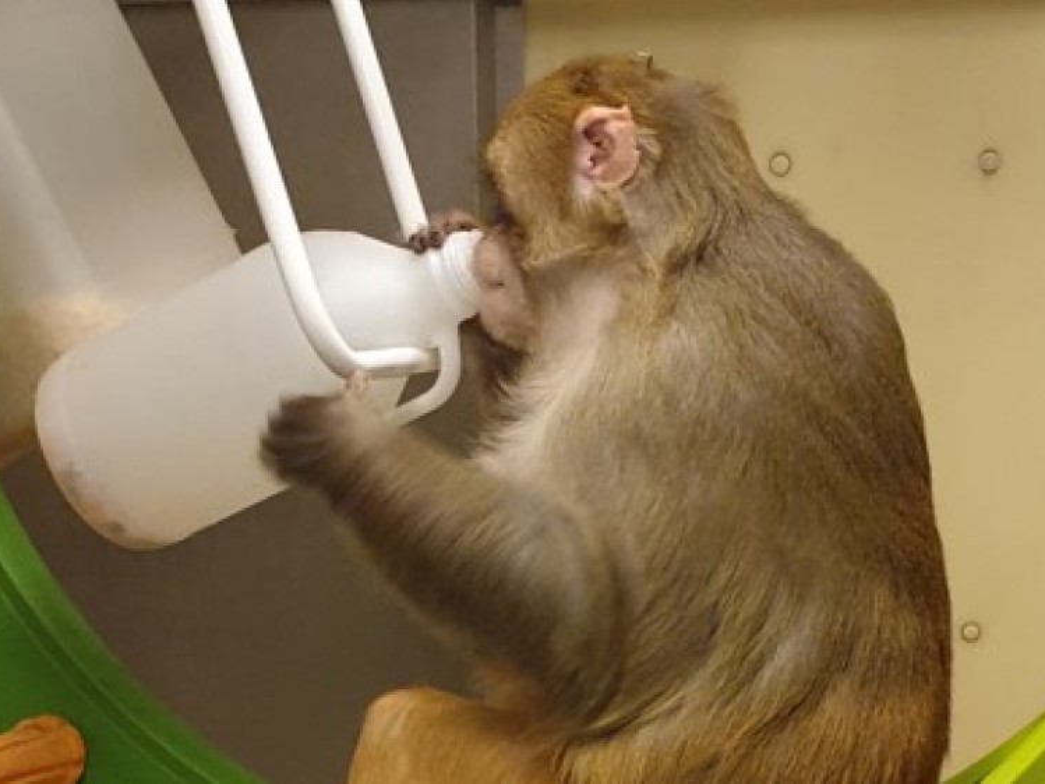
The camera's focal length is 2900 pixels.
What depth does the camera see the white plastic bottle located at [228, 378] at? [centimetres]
156 centimetres
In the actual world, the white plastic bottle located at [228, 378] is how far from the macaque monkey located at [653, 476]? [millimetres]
251 millimetres
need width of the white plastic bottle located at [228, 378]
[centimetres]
12 centimetres
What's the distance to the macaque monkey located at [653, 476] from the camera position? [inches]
58 inches
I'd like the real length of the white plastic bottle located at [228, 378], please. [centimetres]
26 centimetres
